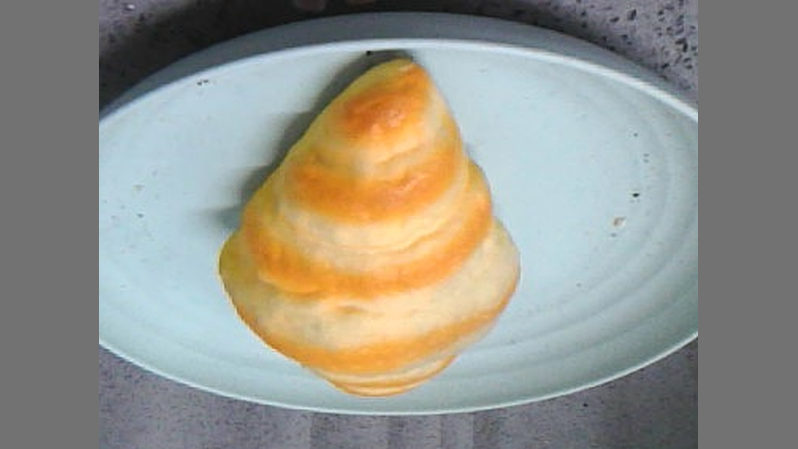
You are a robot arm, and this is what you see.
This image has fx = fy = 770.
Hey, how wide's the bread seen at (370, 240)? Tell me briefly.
7.8 cm or so.
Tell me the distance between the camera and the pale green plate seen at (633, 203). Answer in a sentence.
The pale green plate seen at (633, 203) sits about 23.7 cm away.
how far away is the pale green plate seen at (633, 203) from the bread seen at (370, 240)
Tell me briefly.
Around 9.3 cm, point to point.
